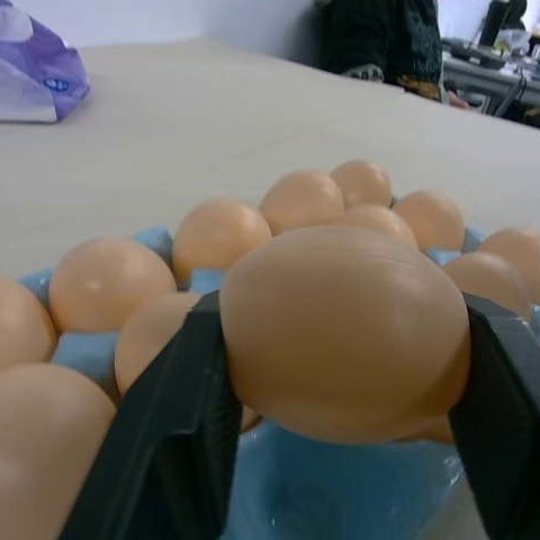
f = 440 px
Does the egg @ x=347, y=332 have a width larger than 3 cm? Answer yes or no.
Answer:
Yes
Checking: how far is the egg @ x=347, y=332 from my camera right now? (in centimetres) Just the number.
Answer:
7.1
